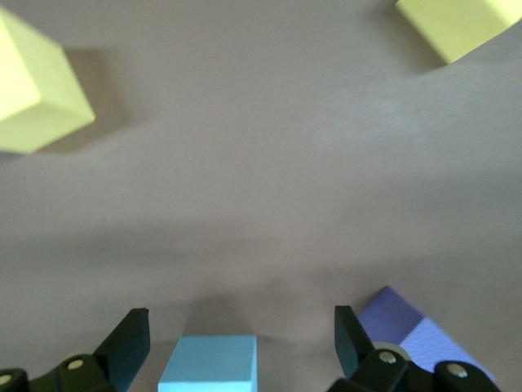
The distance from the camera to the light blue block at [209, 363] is 21.4 cm.
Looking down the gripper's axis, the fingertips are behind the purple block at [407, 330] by 3.2 cm.
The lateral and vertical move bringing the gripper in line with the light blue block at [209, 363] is 2.5 cm to the left and 5.9 cm down.
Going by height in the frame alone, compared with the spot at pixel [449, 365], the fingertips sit higher.
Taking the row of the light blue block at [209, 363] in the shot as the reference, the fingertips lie above it.
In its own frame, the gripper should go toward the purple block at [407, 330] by 10.3 cm to the right and 2.9 cm down.
